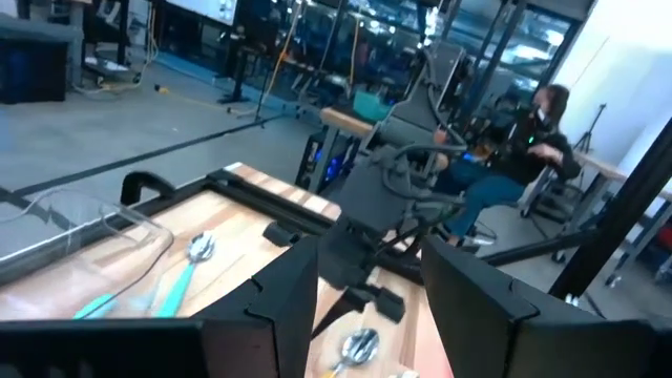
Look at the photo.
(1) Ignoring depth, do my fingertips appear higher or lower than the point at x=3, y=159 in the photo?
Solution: Lower
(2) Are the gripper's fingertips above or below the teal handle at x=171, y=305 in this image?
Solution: Above
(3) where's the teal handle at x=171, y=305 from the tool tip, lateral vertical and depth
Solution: Left by 22 centimeters, down by 22 centimeters, forward by 26 centimeters
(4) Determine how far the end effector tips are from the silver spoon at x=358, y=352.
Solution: Approximately 40 centimeters
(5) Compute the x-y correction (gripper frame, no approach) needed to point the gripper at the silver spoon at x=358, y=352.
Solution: Right by 1 centimeter, down by 30 centimeters
